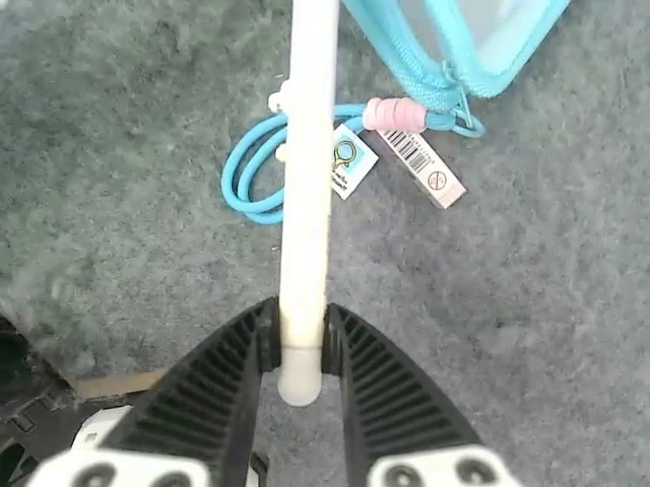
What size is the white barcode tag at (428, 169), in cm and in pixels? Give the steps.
Actual size ≈ 4.8 cm
Opposite edges: (398, 131), (454, 201)
Apparent size = √((454 − 398)² + (201 − 131)²) = 90 px
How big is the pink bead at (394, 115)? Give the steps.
Actual size ≈ 3.3 cm
Opposite edges: (363, 115), (426, 115)
Apparent size = 426 − 363 = 63 px
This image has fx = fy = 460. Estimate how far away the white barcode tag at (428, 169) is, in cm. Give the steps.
Depth = focal length × actual size / apparent size = 460 × 4.8 / 90 = 24.5 cm
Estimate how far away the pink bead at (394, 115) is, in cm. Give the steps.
Depth = focal length × actual size / apparent size = 460 × 3.3 / 63 = 24.1 cm
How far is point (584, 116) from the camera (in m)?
0.267
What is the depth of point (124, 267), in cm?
24.0
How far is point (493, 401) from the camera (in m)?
0.285
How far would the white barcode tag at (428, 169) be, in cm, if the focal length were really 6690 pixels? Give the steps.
Depth = focal length × actual size / apparent size = 6690 × 4.8 / 90 = 356.8 cm
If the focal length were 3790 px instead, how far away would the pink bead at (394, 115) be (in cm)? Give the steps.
Depth = focal length × actual size / apparent size = 3790 × 3.3 / 63 = 198.5 cm
